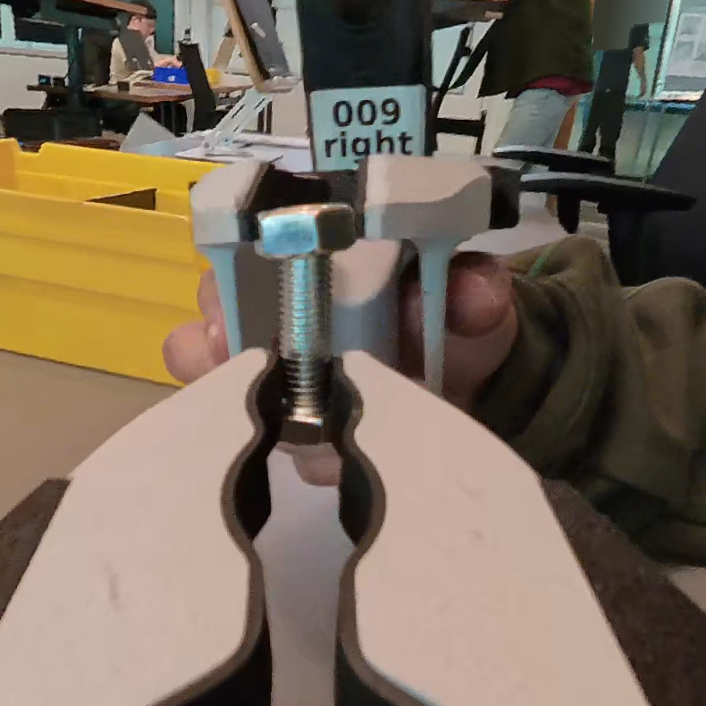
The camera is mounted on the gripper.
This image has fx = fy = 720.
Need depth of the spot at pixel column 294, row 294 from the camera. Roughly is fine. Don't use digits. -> Thirteen centimetres
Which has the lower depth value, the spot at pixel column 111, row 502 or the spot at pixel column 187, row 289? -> The spot at pixel column 111, row 502
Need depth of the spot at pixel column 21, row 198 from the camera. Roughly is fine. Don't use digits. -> Thirty-nine centimetres
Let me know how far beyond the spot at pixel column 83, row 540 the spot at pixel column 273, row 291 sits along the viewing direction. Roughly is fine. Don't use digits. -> Eleven centimetres
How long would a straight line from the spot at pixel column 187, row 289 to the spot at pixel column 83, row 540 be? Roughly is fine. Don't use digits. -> Thirty-two centimetres
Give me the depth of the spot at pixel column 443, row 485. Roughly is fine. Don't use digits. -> Nine centimetres
